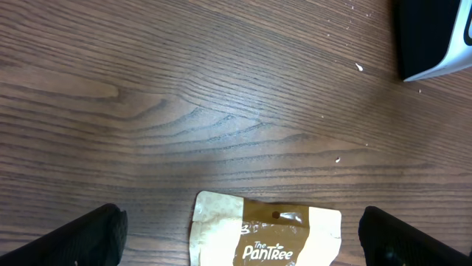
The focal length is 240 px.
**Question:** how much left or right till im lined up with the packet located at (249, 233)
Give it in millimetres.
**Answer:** My estimate is 12 millimetres right.

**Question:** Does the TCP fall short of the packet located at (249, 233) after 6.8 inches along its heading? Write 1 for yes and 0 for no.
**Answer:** 0

